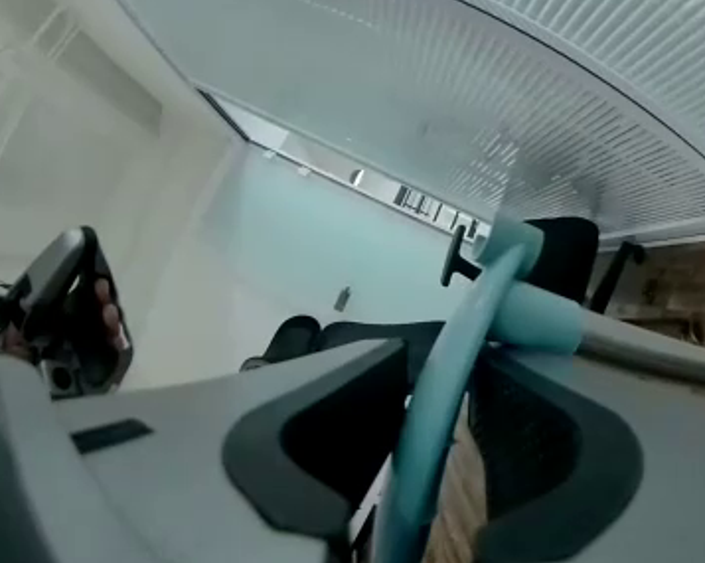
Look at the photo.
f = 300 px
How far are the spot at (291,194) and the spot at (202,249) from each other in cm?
about 86.4 cm

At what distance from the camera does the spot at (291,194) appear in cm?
about 238.4 cm

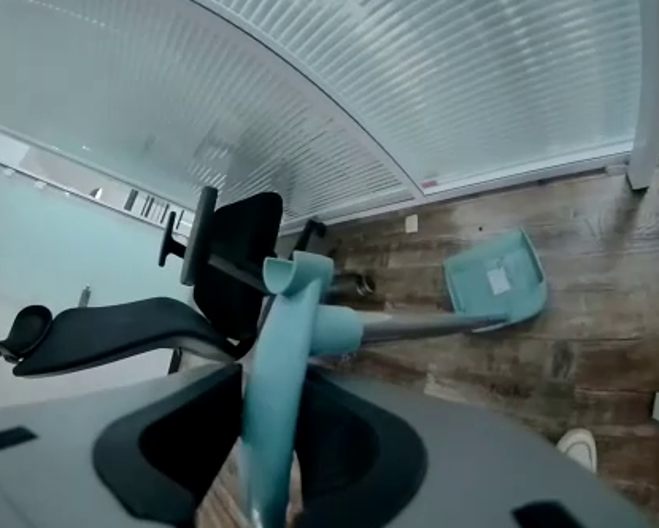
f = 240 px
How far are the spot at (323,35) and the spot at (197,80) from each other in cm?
about 32.4 cm

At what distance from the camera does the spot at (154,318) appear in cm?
about 58.6 cm

